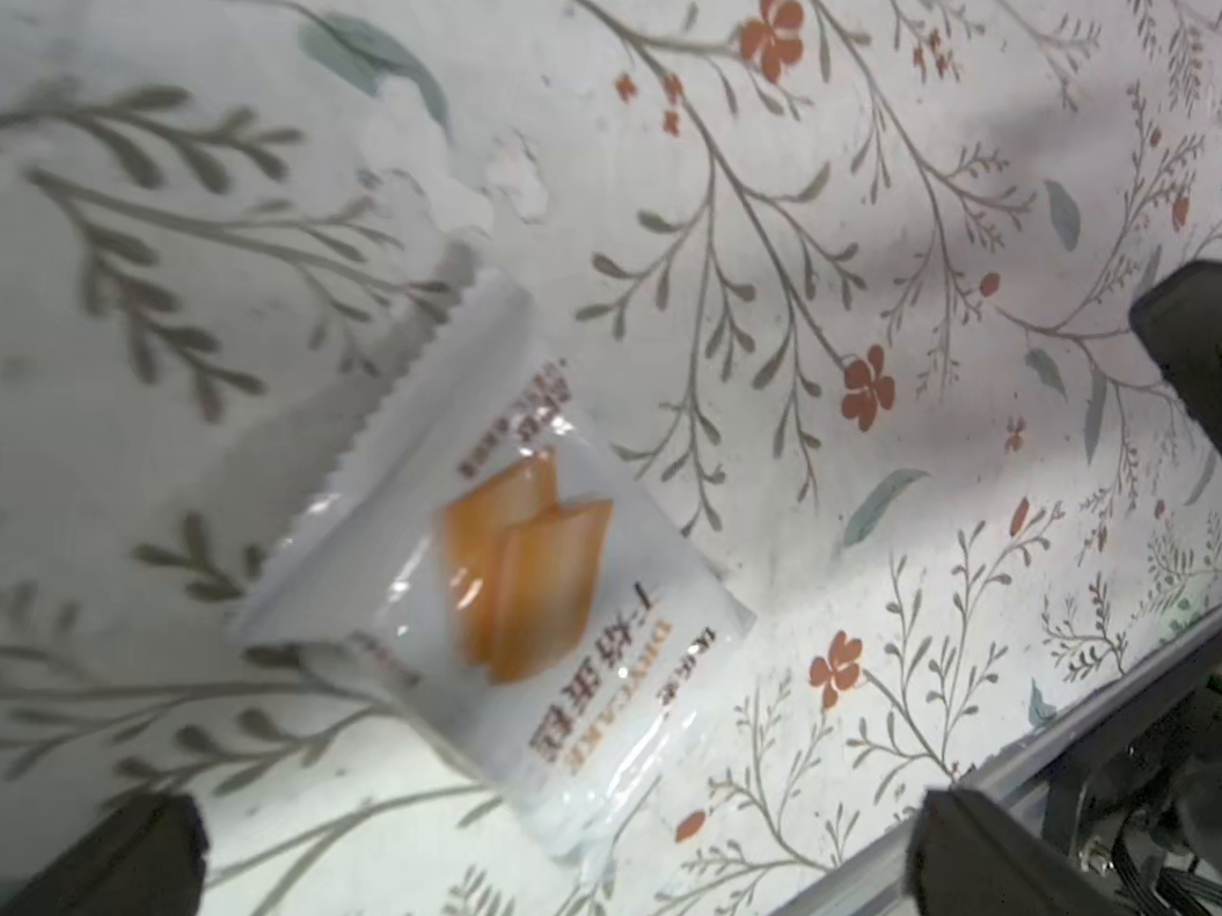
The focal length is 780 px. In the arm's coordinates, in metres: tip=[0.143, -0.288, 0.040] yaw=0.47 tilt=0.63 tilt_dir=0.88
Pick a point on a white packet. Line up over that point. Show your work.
White packet: at (481, 556)
Spot straight below the gripper: (463, 698)
Offset right in the picture ≈ 0.004 m
Offset up in the picture ≈ 0.021 m
Picture right, in the arm's axes = (cos(yaw), sin(yaw)) = (cos(0.47), sin(0.47)) = (0.892, 0.453)
Picture up, in the arm's axes = (-sin(yaw), cos(yaw)) = (-0.453, 0.892)
Move = offset right × picture right + offset up × picture up = 0.004 × (0.892, 0.453) + 0.021 × (-0.453, 0.892) = (-0.006, 0.021) m
Goal = tip + move = (0.143, -0.288) + (-0.006, 0.021) = (0.137, -0.267) m
Distance to move = √((-0.006)² + 0.021²) = 0.022 m
Lined up to begin with (within 0.02 m)? 0.022 ≥ 0.02, so no
